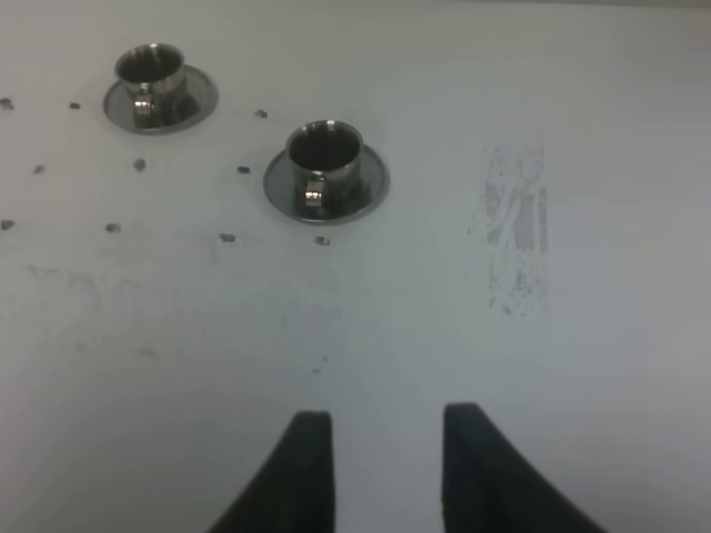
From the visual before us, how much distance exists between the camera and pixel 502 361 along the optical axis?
41.7cm

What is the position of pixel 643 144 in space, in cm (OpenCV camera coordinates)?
(23.3, -10.1, 54.1)

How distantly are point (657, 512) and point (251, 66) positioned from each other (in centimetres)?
49.8

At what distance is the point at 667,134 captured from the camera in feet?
1.798

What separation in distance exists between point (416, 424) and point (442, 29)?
1.418ft

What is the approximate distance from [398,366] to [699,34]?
1.547 feet

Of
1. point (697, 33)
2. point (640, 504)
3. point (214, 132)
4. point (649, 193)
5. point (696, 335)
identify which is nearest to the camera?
point (640, 504)

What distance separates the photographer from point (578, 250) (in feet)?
1.551

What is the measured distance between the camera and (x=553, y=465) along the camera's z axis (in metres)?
0.372

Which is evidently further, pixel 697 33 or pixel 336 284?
pixel 697 33

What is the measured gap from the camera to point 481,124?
0.567 m

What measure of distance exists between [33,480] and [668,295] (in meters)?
0.403

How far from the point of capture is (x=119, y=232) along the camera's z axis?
501 mm

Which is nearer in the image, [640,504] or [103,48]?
[640,504]

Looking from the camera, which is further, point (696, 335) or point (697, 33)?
point (697, 33)

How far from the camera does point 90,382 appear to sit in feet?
1.371

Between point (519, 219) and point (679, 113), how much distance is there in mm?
191

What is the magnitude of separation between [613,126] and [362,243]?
0.243 m

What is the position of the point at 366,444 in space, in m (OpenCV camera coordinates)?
(0.007, 0.099, 0.384)

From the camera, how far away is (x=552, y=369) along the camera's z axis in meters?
0.412

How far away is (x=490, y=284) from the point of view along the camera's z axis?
45.6 cm

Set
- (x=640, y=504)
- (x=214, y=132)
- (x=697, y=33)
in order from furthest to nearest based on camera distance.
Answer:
(x=697, y=33) > (x=214, y=132) > (x=640, y=504)

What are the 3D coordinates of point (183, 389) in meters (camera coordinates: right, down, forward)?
(-0.104, 0.072, 0.412)
